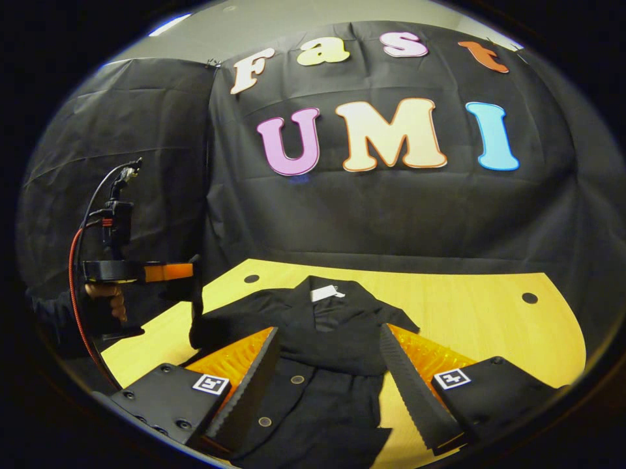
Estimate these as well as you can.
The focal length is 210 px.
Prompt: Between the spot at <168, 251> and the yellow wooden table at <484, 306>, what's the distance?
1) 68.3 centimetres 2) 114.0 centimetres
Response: 2

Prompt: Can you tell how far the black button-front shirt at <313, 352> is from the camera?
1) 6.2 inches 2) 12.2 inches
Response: 2

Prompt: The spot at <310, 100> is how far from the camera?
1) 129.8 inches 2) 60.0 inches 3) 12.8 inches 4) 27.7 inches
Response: 4

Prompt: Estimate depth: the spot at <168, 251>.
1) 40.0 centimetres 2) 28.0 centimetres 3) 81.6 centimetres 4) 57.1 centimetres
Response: 3

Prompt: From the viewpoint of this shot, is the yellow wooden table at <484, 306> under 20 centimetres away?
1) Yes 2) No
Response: 2

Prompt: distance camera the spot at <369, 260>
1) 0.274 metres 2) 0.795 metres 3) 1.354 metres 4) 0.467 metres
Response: 2

